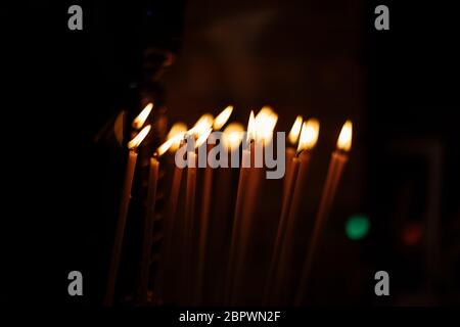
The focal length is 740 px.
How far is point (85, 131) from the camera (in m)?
0.66
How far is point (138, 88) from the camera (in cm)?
63.6
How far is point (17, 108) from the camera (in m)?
0.65
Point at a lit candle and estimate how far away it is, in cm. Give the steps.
Position in the image: (250, 192)
Edges: (232, 302), (265, 108)
Size in the image = √((265 − 232)² + (302 − 108)²) = 197 px
True size ≈ 17.0 cm
Distance from the camera = focal length × true size / size in the image = 740 × 17.0 / 197 = 63.9 cm
